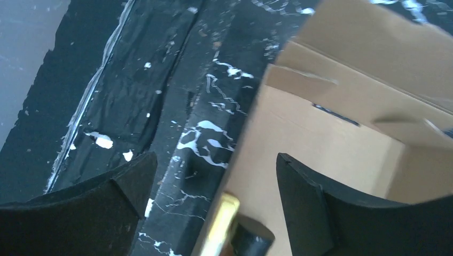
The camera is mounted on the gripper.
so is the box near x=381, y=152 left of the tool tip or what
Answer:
No
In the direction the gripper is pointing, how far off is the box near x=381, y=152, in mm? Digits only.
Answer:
63
